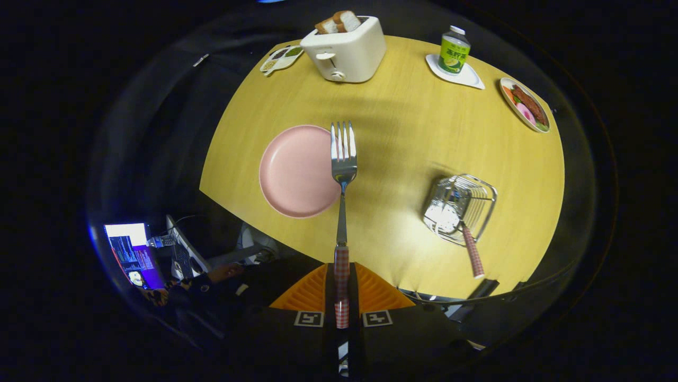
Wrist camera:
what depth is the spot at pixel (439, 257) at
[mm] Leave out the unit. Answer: 277
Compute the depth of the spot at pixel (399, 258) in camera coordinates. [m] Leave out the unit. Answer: 0.302
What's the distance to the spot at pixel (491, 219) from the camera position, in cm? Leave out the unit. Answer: 24.5
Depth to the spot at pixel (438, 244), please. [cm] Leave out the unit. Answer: 27.9
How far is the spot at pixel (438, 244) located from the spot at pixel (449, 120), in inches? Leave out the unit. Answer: 11.1
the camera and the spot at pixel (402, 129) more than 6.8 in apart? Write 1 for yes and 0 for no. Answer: 1
